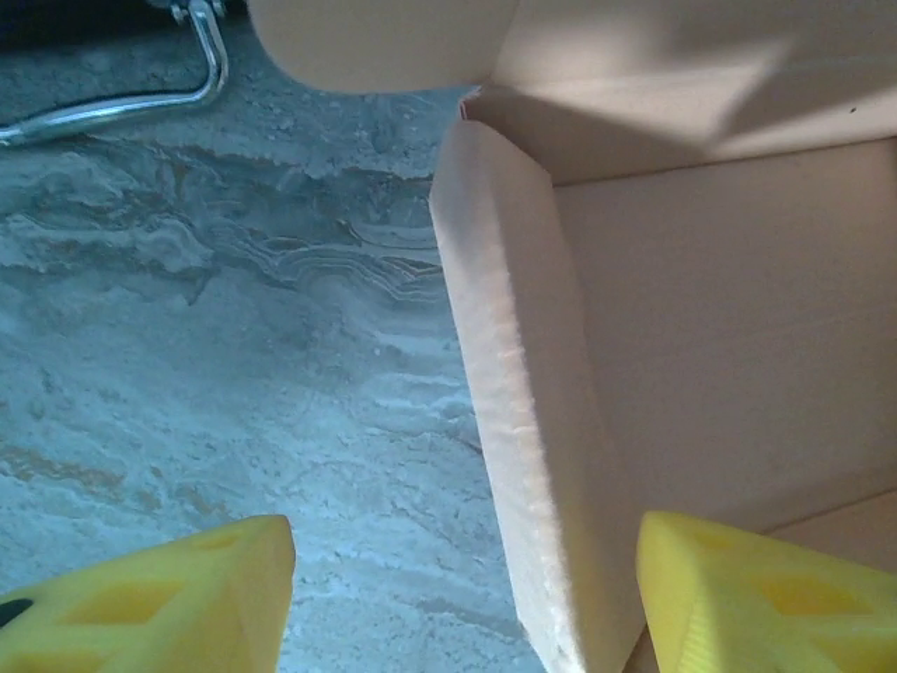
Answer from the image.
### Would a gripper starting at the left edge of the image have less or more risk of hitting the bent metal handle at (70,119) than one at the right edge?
more

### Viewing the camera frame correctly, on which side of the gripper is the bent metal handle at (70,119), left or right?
left

